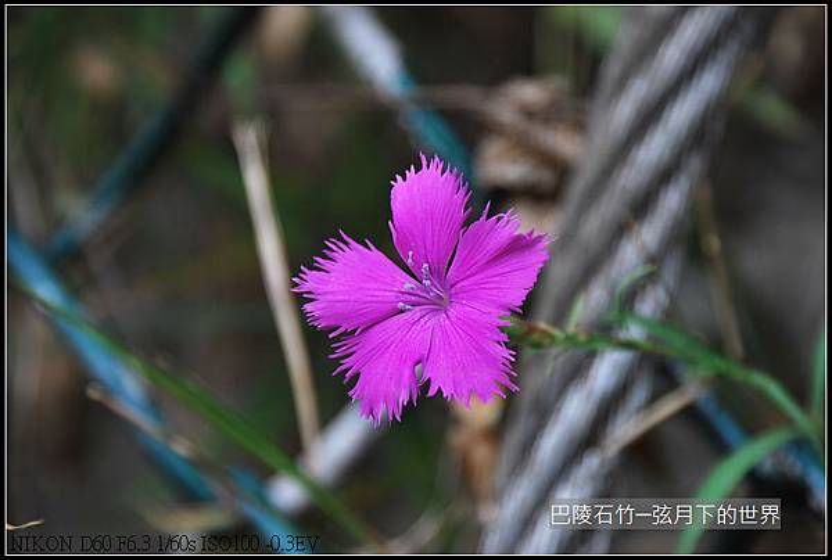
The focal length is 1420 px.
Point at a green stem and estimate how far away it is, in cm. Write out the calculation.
Position in the image: (676, 352)
Edge pixels: (512, 319), (814, 424)
Size in pixels = √((814 − 512)² + (424 − 319)²) = 320 px
True size ≈ 4.2 cm
Depth = focal length × true size / size in pixels = 1420 × 4.2 / 320 = 18.6 cm
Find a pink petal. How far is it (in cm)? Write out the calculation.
Position in the image: (427, 216)
Edge pixels: (420, 276), (433, 158)
Size in pixels = √((433 − 420)² + (276 − 158)²) = 119 px
True size ≈ 1.3 cm
Depth = focal length × true size / size in pixels = 1420 × 1.3 / 119 = 15.5 cm
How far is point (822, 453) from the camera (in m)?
0.202
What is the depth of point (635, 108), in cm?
22.0
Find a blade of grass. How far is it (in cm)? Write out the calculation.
Position in the image: (223, 423)
Edge pixels: (21, 287), (376, 539)
Size in pixels = √((376 − 21)² + (539 − 287)²) = 435 px
True size ≈ 5.9 cm
Depth = focal length × true size / size in pixels = 1420 × 5.9 / 435 = 19.3 cm
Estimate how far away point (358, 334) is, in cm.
15.4
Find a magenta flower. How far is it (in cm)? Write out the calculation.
Position in the image: (425, 297)
Edge pixels: (355, 399), (486, 208)
Size in pixels = √((486 − 355)² + (399 − 208)²) = 232 px
True size ≈ 2.5 cm
Depth = focal length × true size / size in pixels = 1420 × 2.5 / 232 = 15.3 cm
